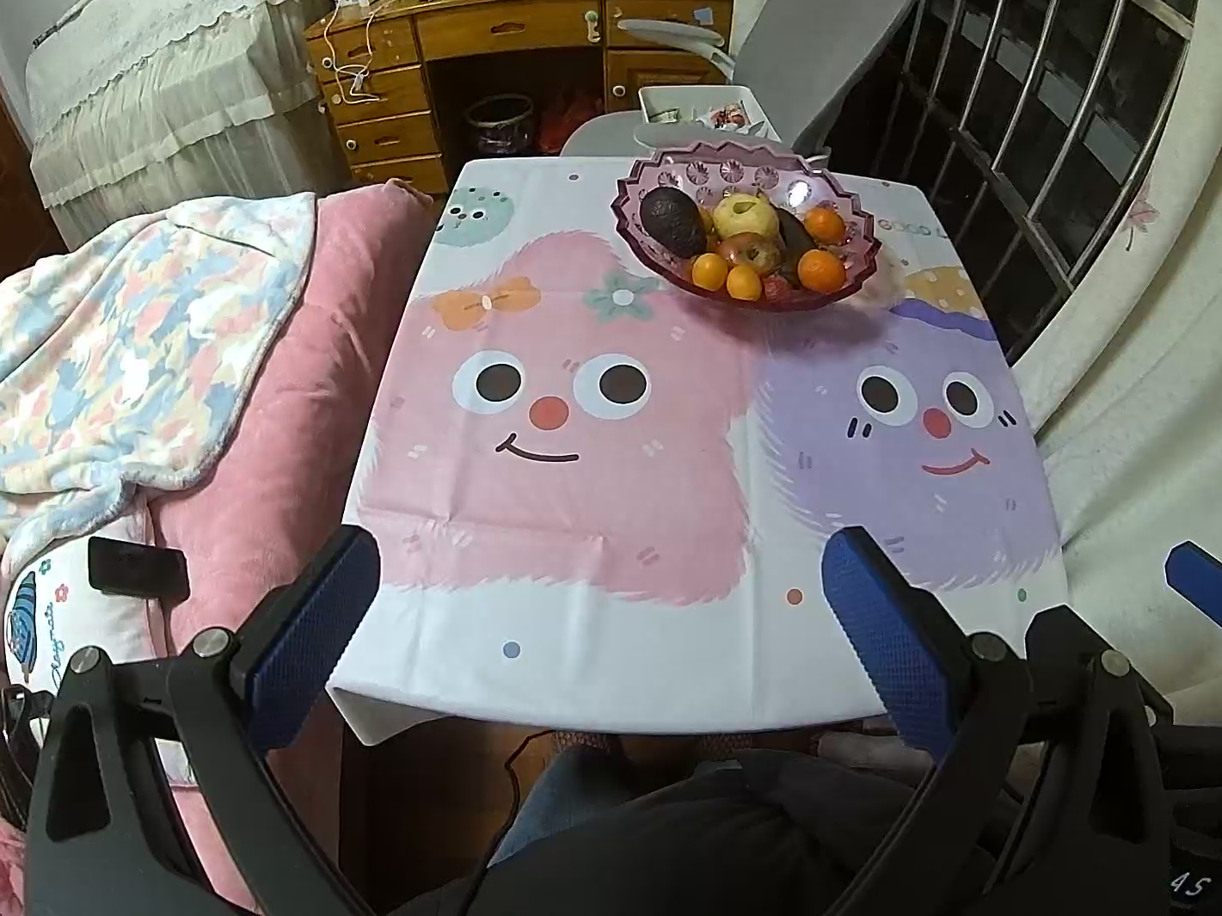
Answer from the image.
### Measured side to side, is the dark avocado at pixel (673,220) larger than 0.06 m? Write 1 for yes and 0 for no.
1

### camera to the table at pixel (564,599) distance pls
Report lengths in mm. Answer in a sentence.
From the viewpoint of this photo, the table at pixel (564,599) is 367 mm away.

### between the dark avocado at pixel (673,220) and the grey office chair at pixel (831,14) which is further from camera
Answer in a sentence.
In terms of distance to the camera, between the dark avocado at pixel (673,220) and the grey office chair at pixel (831,14) the larger belongs to the grey office chair.

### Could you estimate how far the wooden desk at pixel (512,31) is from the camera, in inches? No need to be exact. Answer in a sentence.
In this image, the depth of the wooden desk at pixel (512,31) is roughly 45 in.

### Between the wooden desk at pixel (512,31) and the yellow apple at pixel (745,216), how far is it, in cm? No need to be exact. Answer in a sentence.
The Euclidean distance from the yellow apple at pixel (745,216) to the wooden desk at pixel (512,31) measures 103 cm.

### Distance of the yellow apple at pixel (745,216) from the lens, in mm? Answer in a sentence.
Along the camera's viewing axis, the yellow apple at pixel (745,216) is 507 mm out.

